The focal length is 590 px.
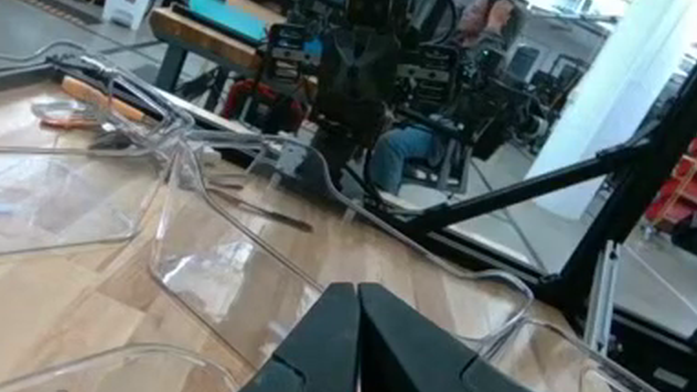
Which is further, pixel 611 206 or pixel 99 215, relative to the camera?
pixel 611 206

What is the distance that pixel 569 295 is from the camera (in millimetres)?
796

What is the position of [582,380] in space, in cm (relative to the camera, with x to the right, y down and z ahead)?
(24.0, 19.0, 62.3)

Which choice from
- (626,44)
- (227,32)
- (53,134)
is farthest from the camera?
(626,44)

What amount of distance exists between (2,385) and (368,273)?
0.400 meters

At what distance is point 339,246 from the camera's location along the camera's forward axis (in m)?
0.662

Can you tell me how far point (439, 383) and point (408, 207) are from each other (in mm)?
750

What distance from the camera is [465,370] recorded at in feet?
0.234

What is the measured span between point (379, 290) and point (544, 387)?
52.4cm

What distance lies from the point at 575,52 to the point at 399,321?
5381mm

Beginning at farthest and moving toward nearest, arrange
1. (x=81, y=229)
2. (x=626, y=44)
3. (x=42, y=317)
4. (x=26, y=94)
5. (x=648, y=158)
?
(x=626, y=44) → (x=648, y=158) → (x=26, y=94) → (x=81, y=229) → (x=42, y=317)

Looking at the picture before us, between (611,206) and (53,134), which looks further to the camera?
(611,206)

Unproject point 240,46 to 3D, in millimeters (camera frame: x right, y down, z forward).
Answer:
(-327, -447, 1771)

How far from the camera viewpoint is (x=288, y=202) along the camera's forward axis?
2.337 ft

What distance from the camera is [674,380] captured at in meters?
0.815

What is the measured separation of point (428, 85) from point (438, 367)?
54.4cm

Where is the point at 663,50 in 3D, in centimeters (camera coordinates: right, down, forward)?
(244.3, -113.2, 480.1)

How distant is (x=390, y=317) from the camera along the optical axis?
89 millimetres

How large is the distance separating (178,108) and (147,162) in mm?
203

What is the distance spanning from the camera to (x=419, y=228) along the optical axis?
0.779m

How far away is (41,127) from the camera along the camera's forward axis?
1.943ft

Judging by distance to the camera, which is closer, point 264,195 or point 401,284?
point 401,284

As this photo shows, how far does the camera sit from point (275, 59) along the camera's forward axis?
1.952ft
